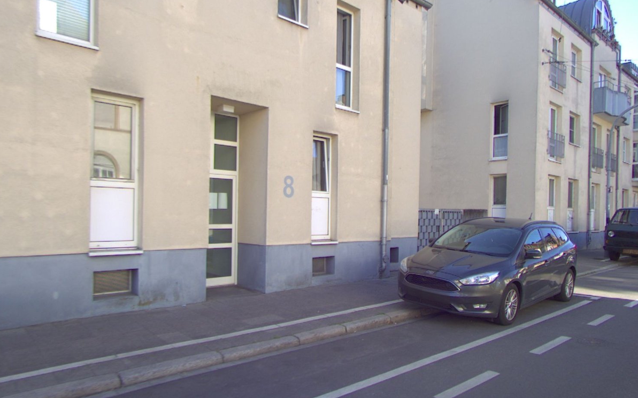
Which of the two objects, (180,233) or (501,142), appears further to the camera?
(501,142)

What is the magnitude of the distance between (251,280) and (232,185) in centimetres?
183

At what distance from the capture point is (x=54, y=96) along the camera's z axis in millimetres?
5497

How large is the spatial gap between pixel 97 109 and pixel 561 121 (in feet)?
56.7

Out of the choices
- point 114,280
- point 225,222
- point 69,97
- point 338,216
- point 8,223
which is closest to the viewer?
point 8,223

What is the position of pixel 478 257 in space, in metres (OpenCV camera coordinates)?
(2.42, 0.87, 6.55)

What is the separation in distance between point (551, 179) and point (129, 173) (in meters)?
16.1

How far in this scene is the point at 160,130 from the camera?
21.1 ft

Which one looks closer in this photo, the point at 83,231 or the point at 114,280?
the point at 83,231

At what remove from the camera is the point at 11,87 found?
5169 millimetres

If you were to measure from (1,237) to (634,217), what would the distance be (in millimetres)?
18393

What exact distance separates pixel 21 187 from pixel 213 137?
3522 millimetres

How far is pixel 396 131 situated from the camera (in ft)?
36.8

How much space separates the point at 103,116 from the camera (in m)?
6.12

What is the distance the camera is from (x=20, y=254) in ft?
17.1

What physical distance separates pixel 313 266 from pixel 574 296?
502 cm

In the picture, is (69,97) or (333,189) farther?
(333,189)

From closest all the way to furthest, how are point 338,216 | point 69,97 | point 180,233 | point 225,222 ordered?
point 69,97, point 180,233, point 225,222, point 338,216

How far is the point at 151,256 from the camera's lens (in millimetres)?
6305

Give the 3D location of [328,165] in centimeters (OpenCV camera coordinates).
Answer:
(19, -69, 915)

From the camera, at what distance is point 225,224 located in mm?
8284

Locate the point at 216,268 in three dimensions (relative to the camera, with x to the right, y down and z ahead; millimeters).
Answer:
(-2216, 1443, 9149)

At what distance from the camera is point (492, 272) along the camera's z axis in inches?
240
